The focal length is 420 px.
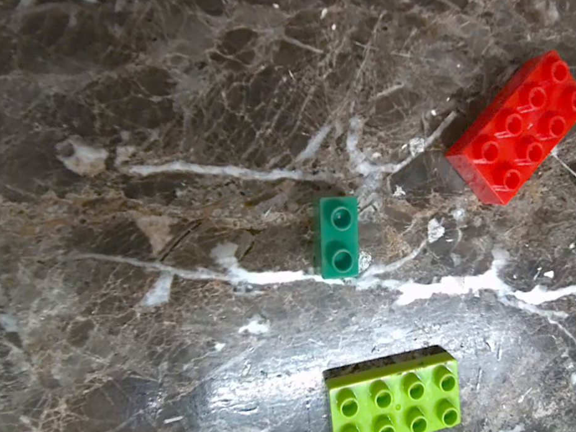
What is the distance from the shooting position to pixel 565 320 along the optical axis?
0.669 feet

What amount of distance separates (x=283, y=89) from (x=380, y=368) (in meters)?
0.128

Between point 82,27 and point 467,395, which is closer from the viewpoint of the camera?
point 82,27

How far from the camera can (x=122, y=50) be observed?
0.579ft

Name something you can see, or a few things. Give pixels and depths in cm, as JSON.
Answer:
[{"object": "lime-green brick", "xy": [391, 401], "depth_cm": 18.3}]

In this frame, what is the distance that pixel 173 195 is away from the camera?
18.2cm

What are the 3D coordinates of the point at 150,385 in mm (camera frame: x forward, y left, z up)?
(187, 55, -66)

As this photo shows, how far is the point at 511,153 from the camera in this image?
17.4cm

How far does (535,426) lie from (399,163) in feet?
0.515

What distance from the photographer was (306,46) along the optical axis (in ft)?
0.598

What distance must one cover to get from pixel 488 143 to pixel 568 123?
4.7cm

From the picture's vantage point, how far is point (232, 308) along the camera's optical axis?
0.188 metres

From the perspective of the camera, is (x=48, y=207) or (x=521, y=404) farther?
(x=521, y=404)

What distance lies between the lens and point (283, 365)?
7.56 inches

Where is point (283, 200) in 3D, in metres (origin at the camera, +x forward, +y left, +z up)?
(0.186, 0.000, 0.006)

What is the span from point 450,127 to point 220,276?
12.3 cm

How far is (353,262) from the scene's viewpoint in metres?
0.167
